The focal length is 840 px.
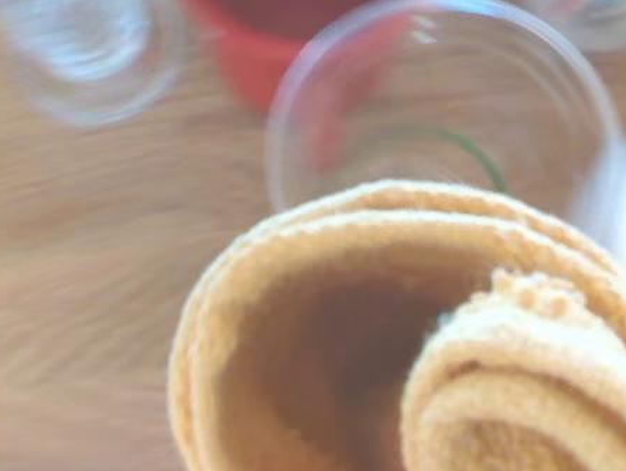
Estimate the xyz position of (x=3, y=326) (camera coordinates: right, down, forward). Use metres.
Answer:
(-0.119, 0.035, 0.327)

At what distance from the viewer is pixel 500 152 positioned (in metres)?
0.34

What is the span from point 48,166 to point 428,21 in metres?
0.16

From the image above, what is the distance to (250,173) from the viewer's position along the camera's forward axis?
0.34 m

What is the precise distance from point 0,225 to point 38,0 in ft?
0.30

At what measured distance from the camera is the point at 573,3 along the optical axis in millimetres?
321

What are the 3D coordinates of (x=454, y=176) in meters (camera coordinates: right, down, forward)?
(0.057, -0.024, 0.341)

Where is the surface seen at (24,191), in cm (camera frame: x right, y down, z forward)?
(-11.4, -1.7, 33.7)

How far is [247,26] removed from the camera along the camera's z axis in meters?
0.35

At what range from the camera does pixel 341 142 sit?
0.34 m

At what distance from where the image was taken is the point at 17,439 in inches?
12.59

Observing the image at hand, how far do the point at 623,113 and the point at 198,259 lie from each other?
0.596 feet

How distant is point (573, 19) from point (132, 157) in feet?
0.59

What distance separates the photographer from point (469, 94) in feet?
1.13

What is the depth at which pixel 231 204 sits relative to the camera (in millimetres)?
338

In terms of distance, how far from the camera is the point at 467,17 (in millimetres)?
342

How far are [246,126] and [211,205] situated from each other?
0.04 m

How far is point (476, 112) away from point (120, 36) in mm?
145
